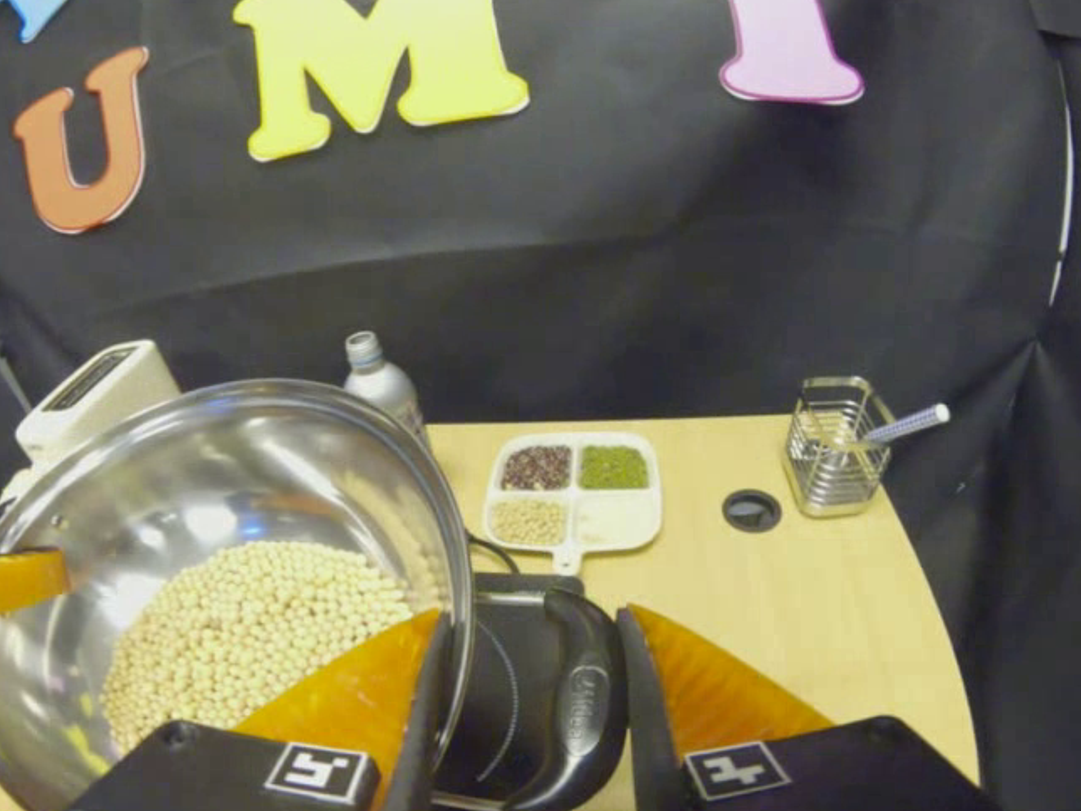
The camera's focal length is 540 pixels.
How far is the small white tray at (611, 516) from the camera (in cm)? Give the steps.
True size ≈ 16.2 cm
Edges: (484, 503), (660, 503)
Size in the image = 660 - 484 = 176 px
Depth = focal length × true size / size in the image = 540 × 16.2 / 176 = 49.7 cm
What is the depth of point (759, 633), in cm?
33.8
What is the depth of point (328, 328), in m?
0.712
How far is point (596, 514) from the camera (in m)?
0.463
